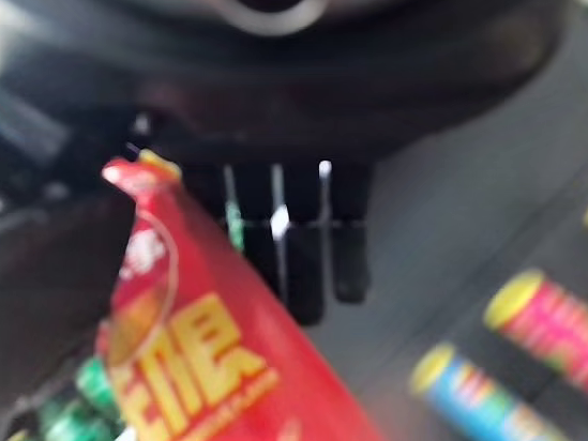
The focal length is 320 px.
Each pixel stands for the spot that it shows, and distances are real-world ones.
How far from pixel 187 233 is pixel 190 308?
0.070ft

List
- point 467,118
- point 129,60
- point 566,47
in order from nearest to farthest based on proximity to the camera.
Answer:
point 129,60
point 467,118
point 566,47

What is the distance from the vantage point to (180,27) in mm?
44

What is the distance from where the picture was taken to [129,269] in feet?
0.274

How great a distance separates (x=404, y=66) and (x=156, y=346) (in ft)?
0.264

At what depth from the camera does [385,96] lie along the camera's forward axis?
63 mm

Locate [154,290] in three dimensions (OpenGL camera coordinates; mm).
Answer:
(-36, -18, -84)

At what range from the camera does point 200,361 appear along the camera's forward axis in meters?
0.075

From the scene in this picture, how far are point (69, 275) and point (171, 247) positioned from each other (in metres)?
0.026

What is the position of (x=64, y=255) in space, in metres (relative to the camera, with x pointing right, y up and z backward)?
(-0.044, -0.007, -0.062)

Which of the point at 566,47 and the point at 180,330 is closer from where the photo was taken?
the point at 180,330

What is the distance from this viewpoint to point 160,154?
2.78 inches

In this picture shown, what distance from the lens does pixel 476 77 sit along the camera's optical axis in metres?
0.061

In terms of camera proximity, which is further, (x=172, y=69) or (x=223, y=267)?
(x=223, y=267)

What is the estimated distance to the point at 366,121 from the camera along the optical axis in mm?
68

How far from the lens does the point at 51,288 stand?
0.207 ft

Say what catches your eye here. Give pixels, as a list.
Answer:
- red can [225,385]
